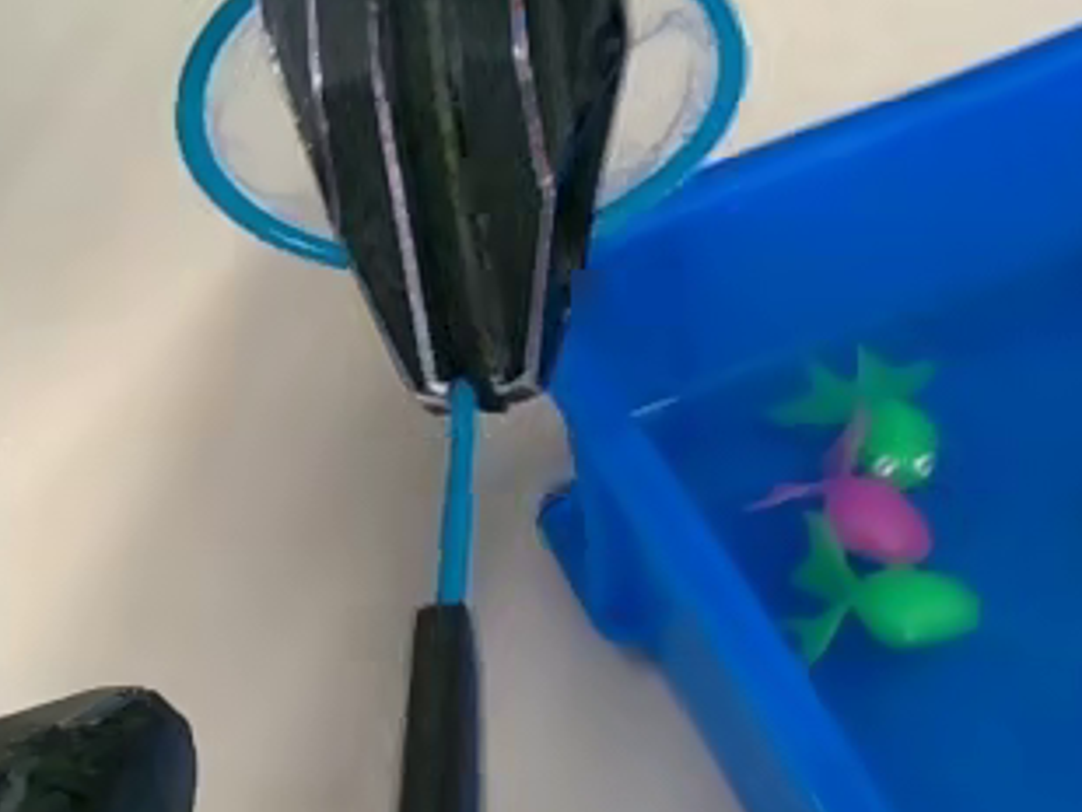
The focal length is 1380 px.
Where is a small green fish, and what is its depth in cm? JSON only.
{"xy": [901, 432], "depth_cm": 28.3}
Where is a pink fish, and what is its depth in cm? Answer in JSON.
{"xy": [877, 526], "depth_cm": 26.8}
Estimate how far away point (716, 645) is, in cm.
21.9
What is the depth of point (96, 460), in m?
0.343
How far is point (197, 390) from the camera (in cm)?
35.2
